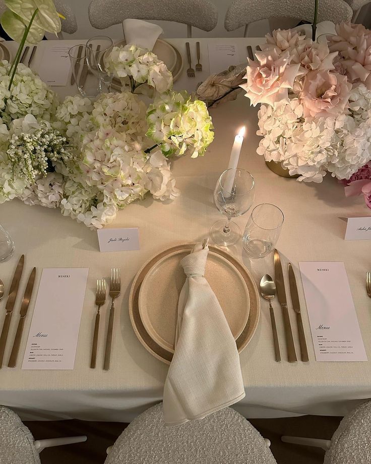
Based on the photo, the length of the white linen napkin at 201,350 is estimated at 320 mm.
Tip to tip, the gold knife at 284,307 measures about 230 mm.
The breadth of the menu card at 56,320 is about 93 mm.
